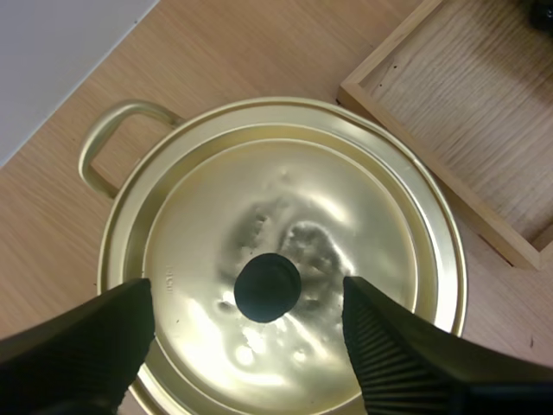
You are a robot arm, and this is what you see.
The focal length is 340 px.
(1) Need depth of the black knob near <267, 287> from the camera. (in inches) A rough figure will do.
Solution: Close to 5 in.
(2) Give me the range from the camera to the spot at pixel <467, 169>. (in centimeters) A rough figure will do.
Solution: Roughly 21 cm.
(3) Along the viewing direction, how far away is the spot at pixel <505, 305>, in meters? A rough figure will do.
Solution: I'd estimate 0.22 m.
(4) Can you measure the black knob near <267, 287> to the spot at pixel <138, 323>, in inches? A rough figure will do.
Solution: About 2 in.
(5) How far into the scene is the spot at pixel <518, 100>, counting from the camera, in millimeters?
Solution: I'd estimate 212 mm.
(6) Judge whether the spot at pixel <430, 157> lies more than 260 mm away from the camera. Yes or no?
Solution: No.
